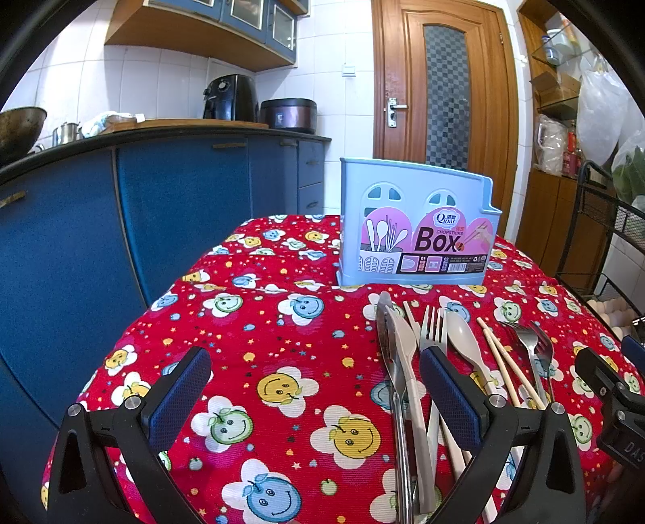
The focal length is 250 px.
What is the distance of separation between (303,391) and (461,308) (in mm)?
177

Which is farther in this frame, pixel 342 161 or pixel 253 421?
pixel 342 161

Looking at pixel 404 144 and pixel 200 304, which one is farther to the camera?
pixel 404 144

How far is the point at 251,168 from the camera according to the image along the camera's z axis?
762 millimetres

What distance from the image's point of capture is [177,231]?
0.535 meters

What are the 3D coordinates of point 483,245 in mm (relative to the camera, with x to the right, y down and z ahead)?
(192, -36, 241)

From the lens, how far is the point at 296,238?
410 mm

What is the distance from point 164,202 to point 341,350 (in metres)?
0.522

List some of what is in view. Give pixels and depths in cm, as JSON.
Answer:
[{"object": "bench", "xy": [258, 323], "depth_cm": 20.5}]

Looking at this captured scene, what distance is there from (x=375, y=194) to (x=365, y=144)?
1287mm

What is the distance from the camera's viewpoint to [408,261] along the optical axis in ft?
0.800

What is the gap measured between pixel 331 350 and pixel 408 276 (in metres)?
0.124

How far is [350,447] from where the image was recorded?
11.3cm

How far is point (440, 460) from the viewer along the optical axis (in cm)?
9.8

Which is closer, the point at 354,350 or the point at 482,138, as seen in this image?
the point at 354,350

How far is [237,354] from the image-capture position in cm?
17.7

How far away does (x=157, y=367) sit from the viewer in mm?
152

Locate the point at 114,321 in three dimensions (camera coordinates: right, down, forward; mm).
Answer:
(-435, 97, 395)
